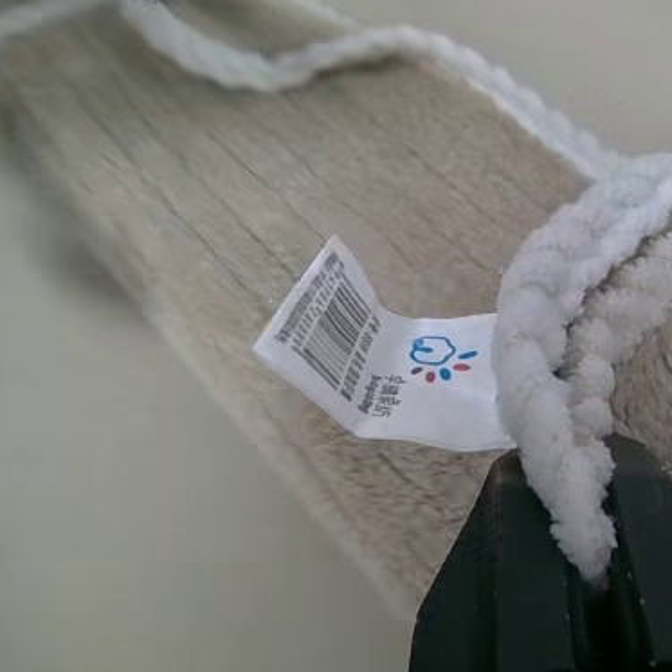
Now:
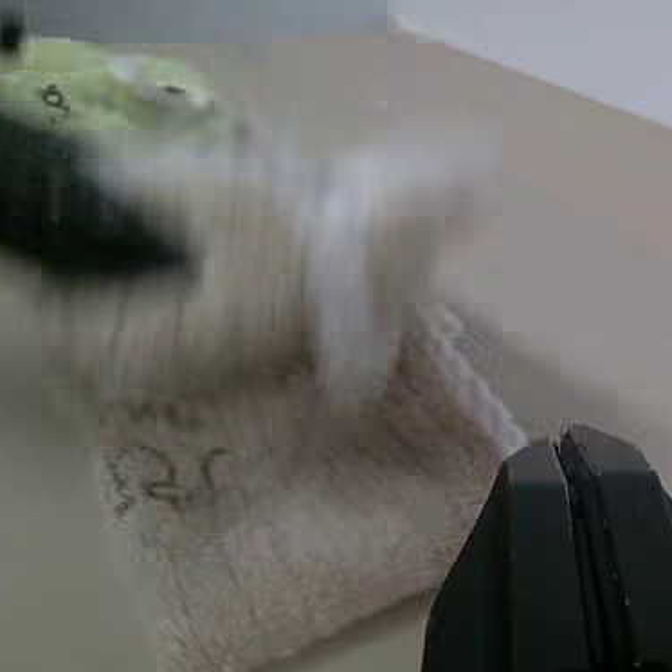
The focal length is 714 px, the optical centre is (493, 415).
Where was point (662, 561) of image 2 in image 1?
on the gripper
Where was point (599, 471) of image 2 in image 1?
on the gripper
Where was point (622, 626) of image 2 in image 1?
on the gripper
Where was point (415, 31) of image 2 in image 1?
out of view
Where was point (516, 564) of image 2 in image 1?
on the gripper
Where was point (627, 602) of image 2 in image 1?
on the gripper
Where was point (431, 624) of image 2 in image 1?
on the gripper
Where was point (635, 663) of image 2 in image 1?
on the gripper
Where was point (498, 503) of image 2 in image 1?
on the gripper
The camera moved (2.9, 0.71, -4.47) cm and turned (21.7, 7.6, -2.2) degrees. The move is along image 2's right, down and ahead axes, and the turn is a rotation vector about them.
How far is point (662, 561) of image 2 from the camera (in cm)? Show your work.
Match in image 1: it moves with the camera, so can't triangulate
Estimated depth ≈ 6.6 cm
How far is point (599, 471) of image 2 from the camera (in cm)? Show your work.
Match in image 1: it moves with the camera, so can't triangulate
Estimated depth ≈ 7.6 cm
